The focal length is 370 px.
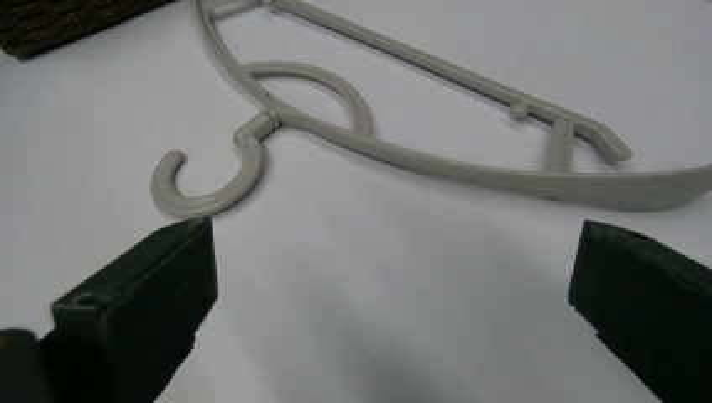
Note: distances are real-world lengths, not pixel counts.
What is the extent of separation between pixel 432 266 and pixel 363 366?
5.3 centimetres

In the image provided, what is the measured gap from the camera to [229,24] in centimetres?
31.4

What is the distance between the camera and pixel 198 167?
0.707ft

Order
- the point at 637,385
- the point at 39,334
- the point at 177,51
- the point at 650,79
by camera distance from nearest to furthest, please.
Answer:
1. the point at 637,385
2. the point at 39,334
3. the point at 650,79
4. the point at 177,51

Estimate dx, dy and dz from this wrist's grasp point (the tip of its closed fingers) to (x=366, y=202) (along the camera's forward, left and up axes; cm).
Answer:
(7.9, 0.3, 0.6)

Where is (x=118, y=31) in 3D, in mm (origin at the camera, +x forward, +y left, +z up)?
(321, 210, 151)

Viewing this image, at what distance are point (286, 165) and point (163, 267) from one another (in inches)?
5.84

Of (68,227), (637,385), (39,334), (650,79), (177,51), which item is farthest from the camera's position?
(177,51)

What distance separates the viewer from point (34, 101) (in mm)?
267

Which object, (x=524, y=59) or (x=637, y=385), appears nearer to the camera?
(x=637, y=385)

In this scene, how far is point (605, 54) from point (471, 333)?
22.4 centimetres

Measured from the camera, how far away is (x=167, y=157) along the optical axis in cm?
21.7

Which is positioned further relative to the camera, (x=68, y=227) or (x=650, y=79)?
(x=650, y=79)

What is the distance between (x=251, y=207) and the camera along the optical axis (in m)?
0.195

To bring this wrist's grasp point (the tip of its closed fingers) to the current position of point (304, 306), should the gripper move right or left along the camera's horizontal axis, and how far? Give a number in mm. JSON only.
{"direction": "left", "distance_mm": 31}

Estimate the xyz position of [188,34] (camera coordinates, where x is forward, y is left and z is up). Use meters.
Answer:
(0.309, 0.142, 0.142)

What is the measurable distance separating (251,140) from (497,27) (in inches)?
8.18

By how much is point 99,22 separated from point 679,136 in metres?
0.434

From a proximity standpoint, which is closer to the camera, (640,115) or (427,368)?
(427,368)

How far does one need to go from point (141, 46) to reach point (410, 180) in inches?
10.31

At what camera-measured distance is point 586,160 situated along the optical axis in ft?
0.646

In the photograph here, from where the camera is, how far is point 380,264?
0.558 feet

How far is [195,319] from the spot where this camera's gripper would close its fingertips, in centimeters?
5.9

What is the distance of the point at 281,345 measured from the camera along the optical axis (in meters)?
0.151

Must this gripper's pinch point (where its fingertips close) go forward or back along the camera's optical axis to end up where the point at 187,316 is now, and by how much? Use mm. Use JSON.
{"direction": "back", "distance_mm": 39}

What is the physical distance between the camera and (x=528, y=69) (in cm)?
24.7

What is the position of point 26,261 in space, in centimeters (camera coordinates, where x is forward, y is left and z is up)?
(18.6, 16.9, -3.1)
